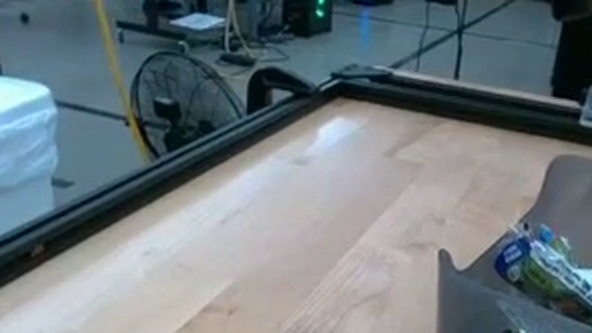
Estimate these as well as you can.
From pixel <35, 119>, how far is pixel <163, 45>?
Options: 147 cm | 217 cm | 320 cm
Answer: 320 cm
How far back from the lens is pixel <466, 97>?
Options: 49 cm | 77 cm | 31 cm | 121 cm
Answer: 77 cm
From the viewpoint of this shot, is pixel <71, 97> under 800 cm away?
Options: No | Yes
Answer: Yes
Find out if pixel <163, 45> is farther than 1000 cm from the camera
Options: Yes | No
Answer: No
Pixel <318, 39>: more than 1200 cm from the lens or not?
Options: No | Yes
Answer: No
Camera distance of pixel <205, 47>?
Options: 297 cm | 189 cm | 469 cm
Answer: 469 cm
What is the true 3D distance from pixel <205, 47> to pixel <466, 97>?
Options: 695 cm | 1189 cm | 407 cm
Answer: 407 cm
